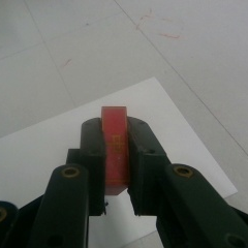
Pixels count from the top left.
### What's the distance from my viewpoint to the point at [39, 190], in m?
0.151 metres

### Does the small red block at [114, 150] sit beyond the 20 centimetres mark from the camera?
No

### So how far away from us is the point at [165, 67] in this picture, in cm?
20.4 centimetres

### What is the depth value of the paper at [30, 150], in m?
0.166 metres

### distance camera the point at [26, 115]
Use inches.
7.1 inches

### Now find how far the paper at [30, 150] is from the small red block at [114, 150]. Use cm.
10.0 centimetres

